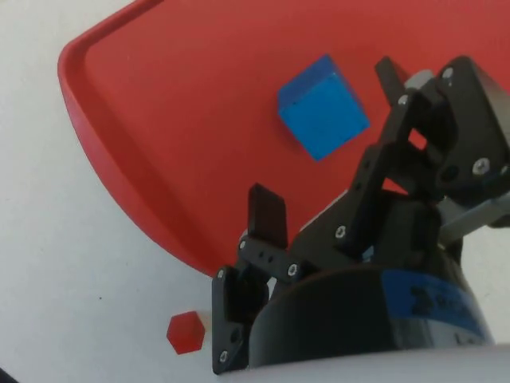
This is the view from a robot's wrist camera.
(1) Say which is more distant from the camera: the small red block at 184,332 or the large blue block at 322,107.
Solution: small red block
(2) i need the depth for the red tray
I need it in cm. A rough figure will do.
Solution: 41
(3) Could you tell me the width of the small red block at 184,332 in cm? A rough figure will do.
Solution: 4
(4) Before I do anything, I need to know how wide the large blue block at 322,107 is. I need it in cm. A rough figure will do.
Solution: 5
